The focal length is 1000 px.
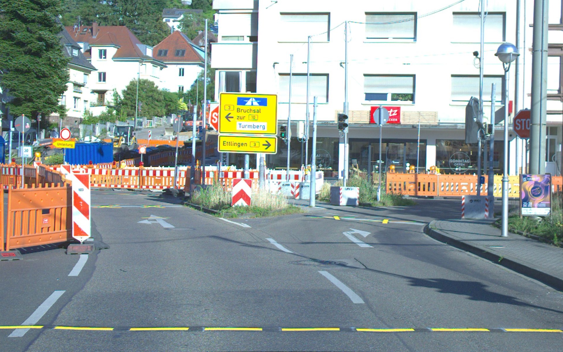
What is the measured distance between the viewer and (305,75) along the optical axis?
1955 inches

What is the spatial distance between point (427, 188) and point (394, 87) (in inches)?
323

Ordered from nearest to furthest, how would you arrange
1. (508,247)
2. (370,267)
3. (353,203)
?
(370,267) < (508,247) < (353,203)

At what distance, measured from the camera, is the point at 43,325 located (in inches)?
360

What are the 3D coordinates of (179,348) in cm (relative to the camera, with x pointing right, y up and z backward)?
(-81, -141, -812)

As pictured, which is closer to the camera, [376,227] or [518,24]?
[376,227]

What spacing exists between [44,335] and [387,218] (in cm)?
1880

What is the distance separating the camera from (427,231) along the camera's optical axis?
2278 cm

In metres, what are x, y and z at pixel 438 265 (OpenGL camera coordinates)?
(2.36, -1.38, -14.94)

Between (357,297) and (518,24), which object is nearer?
(357,297)

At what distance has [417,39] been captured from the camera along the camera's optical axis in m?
48.6

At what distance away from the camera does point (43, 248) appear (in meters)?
17.0

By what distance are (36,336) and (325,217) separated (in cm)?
1855

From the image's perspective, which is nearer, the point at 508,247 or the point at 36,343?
the point at 36,343

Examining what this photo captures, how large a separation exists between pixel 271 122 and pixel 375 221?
5219mm

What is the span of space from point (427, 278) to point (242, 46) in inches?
1512

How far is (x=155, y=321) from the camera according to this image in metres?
9.48

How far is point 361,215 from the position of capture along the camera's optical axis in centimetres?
2789

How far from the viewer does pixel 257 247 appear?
1795 centimetres

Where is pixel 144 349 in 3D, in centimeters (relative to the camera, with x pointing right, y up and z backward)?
(-110, -143, -816)

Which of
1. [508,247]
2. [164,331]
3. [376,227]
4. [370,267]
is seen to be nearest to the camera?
[164,331]

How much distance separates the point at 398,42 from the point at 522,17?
5.94 m

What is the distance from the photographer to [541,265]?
14.4 metres
